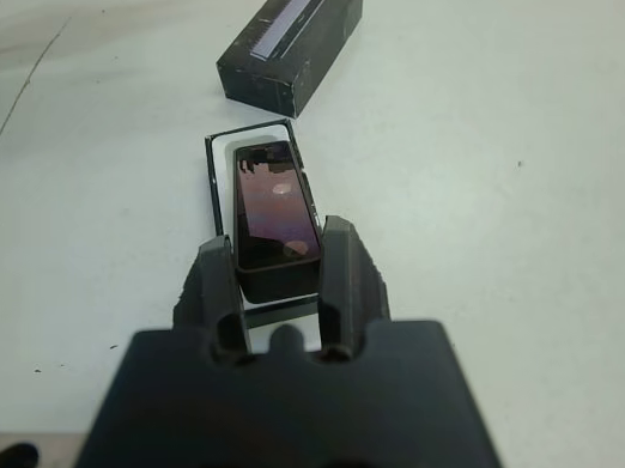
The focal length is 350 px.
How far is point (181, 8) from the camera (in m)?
0.29
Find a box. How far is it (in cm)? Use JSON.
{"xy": [280, 56], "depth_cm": 21.7}
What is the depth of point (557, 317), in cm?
16.2
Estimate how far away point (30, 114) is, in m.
0.25
